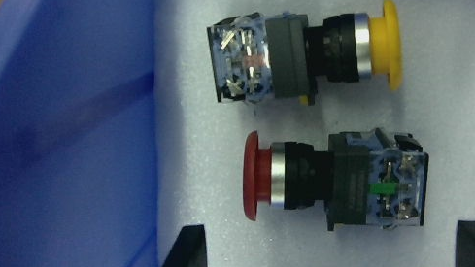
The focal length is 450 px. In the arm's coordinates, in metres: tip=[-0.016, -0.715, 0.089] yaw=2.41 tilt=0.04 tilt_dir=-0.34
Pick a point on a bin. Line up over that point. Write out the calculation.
Bin: pixel (69, 154)
Spot straight below the gripper: (325, 199)
Offset right in the image: about -0.088 m
Offset up in the image: about 0.032 m
Image right, in the arm's axes = (cos(yaw), sin(yaw)) = (cos(2.41), sin(2.41)) = (-0.744, 0.668)
Image up, in the arm's axes = (-sin(yaw), cos(yaw)) = (-0.668, -0.744)
Move = offset right * image right + offset up * image up = -0.088 * (-0.744, 0.668) + 0.032 * (-0.668, -0.744) = (0.044, -0.083) m
Target = tip + move = (-0.016, -0.715) + (0.044, -0.083) = (0.028, -0.798) m
Distance to move = sqrt(0.044^2 + (-0.083)^2) = 0.094 m
Lined up before the move (within 0.02 m)? 0.094 >= 0.02, so no
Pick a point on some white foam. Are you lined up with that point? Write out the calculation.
White foam: pixel (461, 26)
Spot straight below the gripper: (325, 199)
Offset right in the image: about 0.065 m
Offset up in the image: about 0.072 m
Image right, in the arm's axes = (cos(yaw), sin(yaw)) = (cos(2.41), sin(2.41)) = (-0.744, 0.668)
Image up, in the arm's axes = (-sin(yaw), cos(yaw)) = (-0.668, -0.744)
Move = offset right * image right + offset up * image up = 0.065 * (-0.744, 0.668) + 0.072 * (-0.668, -0.744) = (-0.096, -0.010) m
Target = tip + move = (-0.016, -0.715) + (-0.096, -0.010) = (-0.112, -0.725) m
Distance to move = sqrt((-0.096)^2 + (-0.010)^2) = 0.097 m
Lined up (within 0.02 m)? 0.097 >= 0.02, so no
